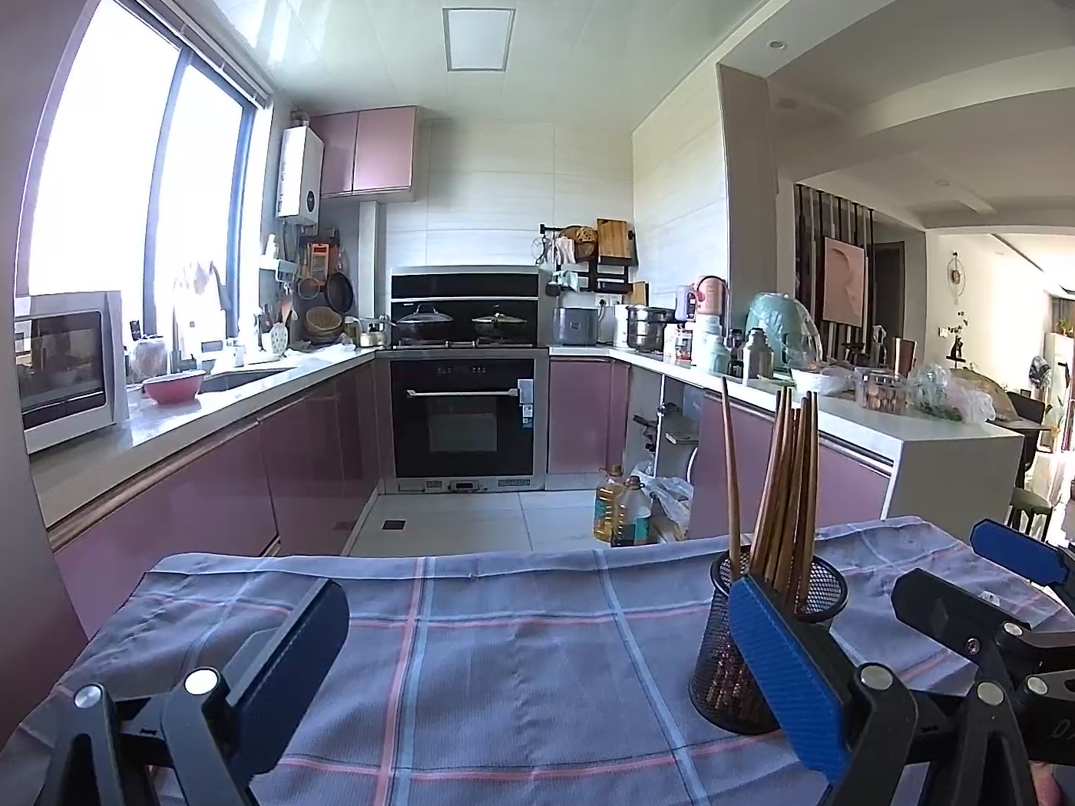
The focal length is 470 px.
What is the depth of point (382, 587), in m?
0.380
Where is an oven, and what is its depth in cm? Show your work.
Position in the image: (466, 409)
Endpoints: (392, 420), (546, 419)
Apparent span = √((546 - 392)² + (420 - 419)²) = 154 px
True span ≈ 81.8 cm
Distance = focal length · true span / apparent span = 470 · 81.8 / 154 = 249.6 cm
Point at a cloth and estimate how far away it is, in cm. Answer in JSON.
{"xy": [501, 766], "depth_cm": 21.4}
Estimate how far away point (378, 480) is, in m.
2.470
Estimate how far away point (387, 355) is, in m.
2.316
